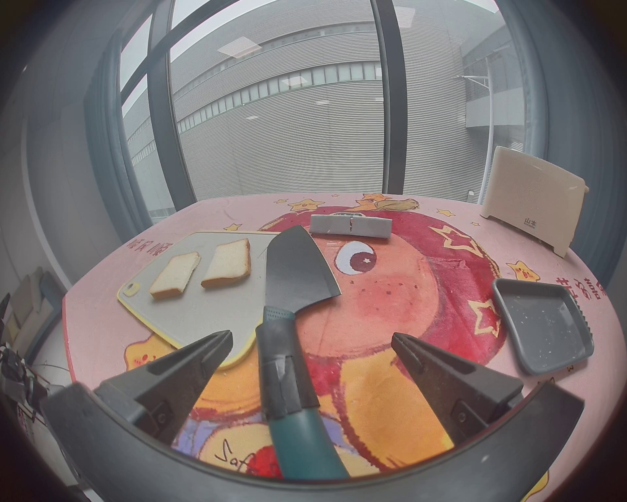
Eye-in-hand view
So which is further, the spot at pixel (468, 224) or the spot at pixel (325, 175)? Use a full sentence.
Comparing the spot at pixel (325, 175) and the spot at pixel (468, 224), the more distant object is the spot at pixel (325, 175).
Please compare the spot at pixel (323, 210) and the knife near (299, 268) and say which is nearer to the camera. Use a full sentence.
Comparing how far the spot at pixel (323, 210) and the knife near (299, 268) are from the camera, the nearer is the knife near (299, 268).
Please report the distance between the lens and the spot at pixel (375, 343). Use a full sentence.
The range from the camera to the spot at pixel (375, 343) is 11.3 cm.
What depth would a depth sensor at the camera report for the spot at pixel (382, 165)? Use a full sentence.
The spot at pixel (382, 165) is at a depth of 69.2 cm.
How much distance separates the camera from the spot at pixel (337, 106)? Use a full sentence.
Seen from the camera, the spot at pixel (337, 106) lies at a depth of 60.3 cm.
